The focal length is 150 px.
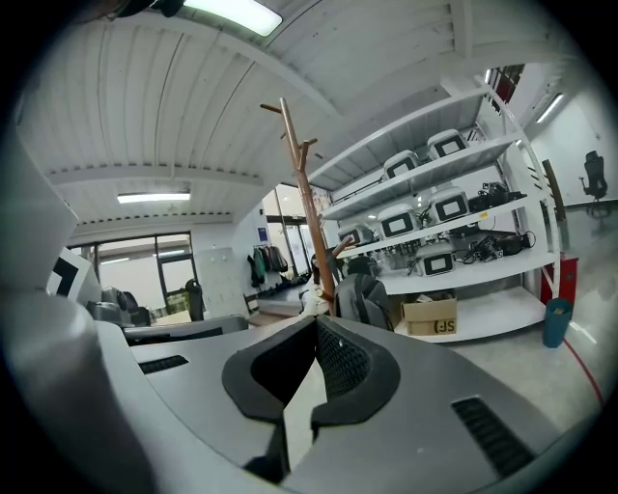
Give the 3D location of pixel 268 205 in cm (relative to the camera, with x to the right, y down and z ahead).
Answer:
(-173.1, -153.0, 538.4)

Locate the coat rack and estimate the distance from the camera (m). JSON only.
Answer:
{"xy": [310, 210], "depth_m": 0.390}

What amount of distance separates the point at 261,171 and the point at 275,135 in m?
0.85

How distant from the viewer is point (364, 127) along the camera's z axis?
10.903 ft

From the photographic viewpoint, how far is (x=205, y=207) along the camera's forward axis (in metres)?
3.01

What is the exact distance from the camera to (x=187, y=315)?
125.6 cm

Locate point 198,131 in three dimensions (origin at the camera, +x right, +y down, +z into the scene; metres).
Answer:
(-1.391, -1.376, 1.211)

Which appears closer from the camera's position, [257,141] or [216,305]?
[257,141]

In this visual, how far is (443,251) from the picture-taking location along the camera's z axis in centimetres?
88.1

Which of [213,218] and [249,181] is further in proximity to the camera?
[213,218]

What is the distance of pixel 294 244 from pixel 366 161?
4.89 meters

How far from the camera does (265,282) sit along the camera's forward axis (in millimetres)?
3922

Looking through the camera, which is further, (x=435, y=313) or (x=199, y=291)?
(x=199, y=291)

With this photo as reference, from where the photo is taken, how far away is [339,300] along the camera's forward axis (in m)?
0.28

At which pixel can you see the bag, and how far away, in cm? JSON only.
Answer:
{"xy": [364, 296], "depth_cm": 26.7}

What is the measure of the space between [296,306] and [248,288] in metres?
1.91

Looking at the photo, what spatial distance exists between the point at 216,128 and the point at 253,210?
3.31 m

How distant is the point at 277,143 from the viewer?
1.92 metres

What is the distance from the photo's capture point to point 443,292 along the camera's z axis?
913mm
